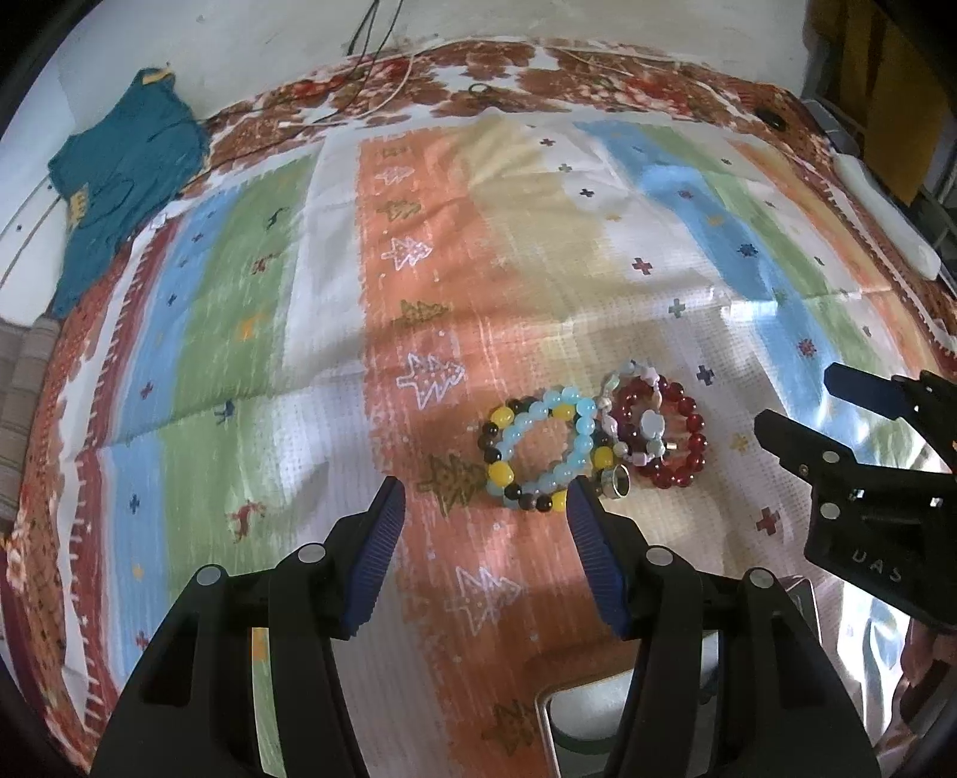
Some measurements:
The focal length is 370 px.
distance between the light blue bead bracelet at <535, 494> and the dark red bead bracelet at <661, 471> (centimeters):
8
